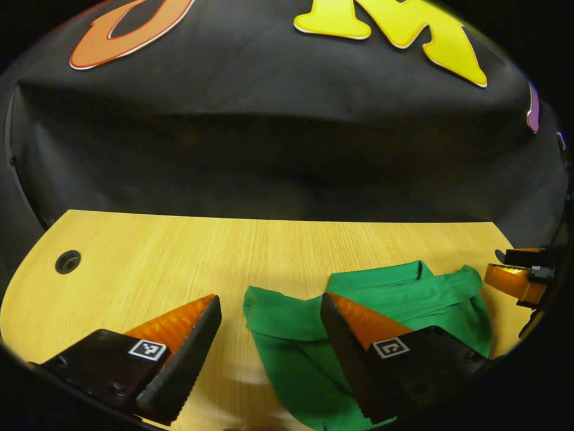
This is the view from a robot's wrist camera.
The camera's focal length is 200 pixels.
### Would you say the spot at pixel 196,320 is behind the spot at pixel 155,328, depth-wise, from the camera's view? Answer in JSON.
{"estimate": true}

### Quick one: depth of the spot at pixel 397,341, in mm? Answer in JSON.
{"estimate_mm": 60}

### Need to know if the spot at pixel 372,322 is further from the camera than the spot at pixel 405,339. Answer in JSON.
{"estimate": true}

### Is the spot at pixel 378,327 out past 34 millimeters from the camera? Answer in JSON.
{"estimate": true}

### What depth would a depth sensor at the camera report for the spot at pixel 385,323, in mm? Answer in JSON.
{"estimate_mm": 88}

